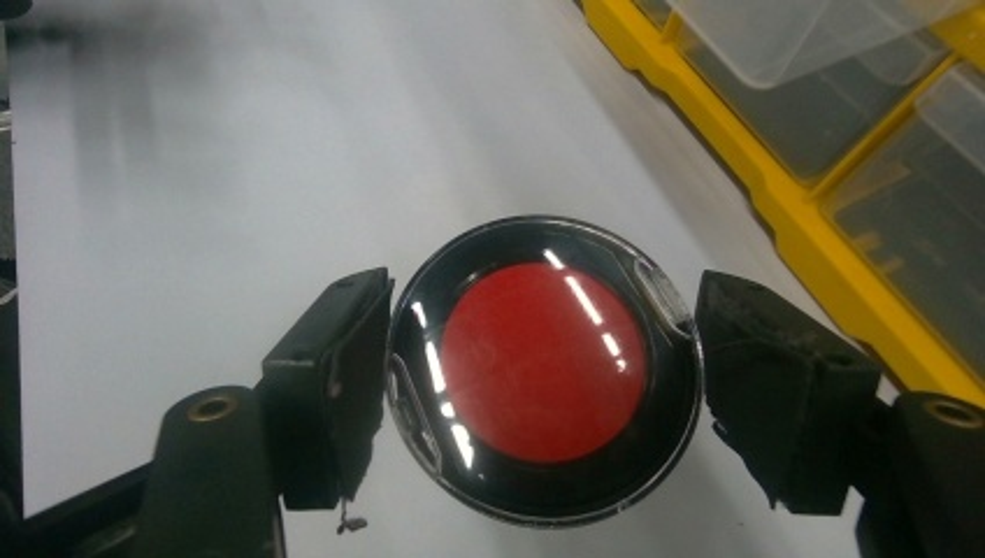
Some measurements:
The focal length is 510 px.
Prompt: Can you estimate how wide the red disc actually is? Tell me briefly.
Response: The estimated width of the red disc is 3.3 cm.

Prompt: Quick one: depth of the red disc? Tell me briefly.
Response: Looking through the camera, the red disc is about 8.2 cm away.

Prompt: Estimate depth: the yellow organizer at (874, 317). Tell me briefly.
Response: Measured from the camera, the yellow organizer at (874, 317) is 21.4 cm away.

